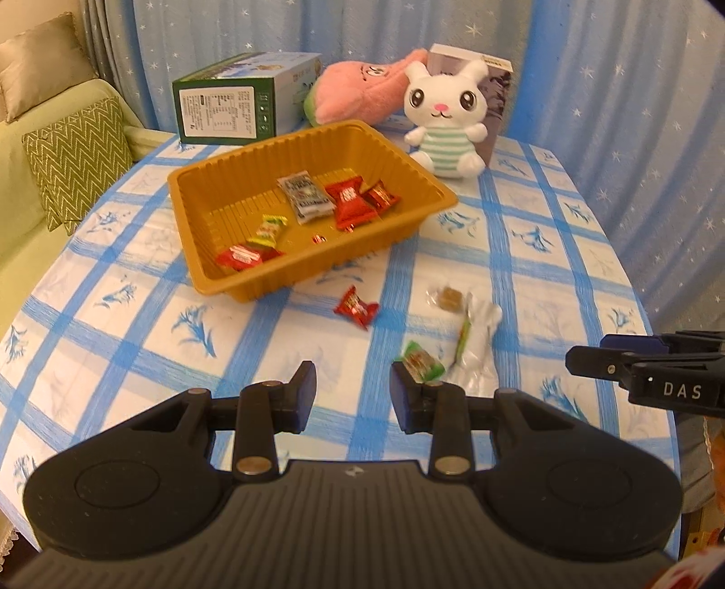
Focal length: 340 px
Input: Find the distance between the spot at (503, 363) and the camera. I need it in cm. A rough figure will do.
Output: I'd estimate 29 centimetres.
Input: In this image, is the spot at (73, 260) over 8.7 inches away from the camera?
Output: Yes
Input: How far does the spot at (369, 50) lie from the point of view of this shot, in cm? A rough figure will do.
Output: Looks like 66 centimetres.
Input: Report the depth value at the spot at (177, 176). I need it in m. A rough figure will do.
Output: About 0.35 metres.
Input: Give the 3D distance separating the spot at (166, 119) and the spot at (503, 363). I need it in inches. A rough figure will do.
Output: Close to 55 inches.
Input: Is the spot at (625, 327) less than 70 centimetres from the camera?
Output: Yes
